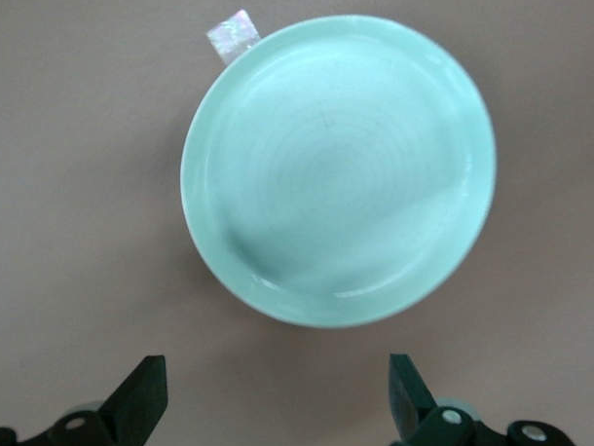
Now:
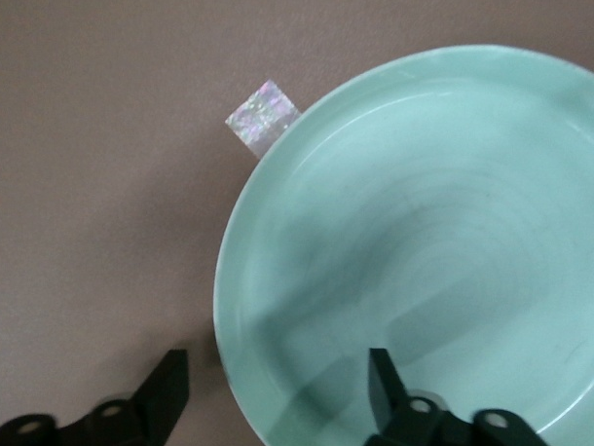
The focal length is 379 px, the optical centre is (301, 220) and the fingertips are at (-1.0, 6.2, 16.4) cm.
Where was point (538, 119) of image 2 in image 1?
[415, 77]
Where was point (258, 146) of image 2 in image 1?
[227, 56]
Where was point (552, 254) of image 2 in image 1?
[411, 171]
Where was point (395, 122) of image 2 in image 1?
[324, 59]
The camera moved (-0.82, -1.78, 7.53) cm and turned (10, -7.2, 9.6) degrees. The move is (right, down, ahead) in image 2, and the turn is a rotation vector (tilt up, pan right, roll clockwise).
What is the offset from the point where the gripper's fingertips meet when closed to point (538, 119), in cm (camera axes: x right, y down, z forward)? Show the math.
Same point in image 1: (415, 77)
Lens distortion: small
With the camera's turn undone = (415, 77) rotated by (-10, 7.2, -9.6) degrees = (441, 124)
Parallax in x = 441 - 538 = -97 px
Pixels from centre = 441 - 301 = 140 px
Depth = (focal length * move right - pixels from centre * move ahead) / parallax = (379 * (-0.82) - 140 * 7.53) / (-97) = (-310.78 - 1054.2) / (-97) = -1364.98 / (-97) = 14.1 cm
Right of the camera: about 9.0 cm
Down from the camera: about -3.8 cm
From the fingertips = (right, down, depth) - fingertips = (9.0, -3.8, 14.1) - (-1.0, 6.2, 16.4) = (10.0, -10.0, -2.3) cm
If I closed now, would that point be between the fingertips? no
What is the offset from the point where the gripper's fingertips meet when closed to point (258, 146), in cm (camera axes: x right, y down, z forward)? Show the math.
Same point in image 1: (227, 56)
Lens distortion: small
With the camera's turn undone = (227, 56) rotated by (-10, 7.2, -9.6) degrees = (259, 141)
Parallax in y = 141 - 146 = -5 px, too small to triangulate
Depth by eye: about 14.6 cm
Right of the camera = (x - centre x) * depth / focal length = (258 - 301) * 14.6 / 379 = -1.7 cm
Down from the camera = (y - centre y) * depth / focal length = (146 - 220) * 14.6 / 379 = -2.9 cm
From the fingertips = (right, down, depth) - fingertips = (-1.7, -2.9, 14.6) - (-1.0, 6.2, 16.4) = (-0.7, -9.1, -1.8) cm
If I closed now, would that point be between the fingertips? no
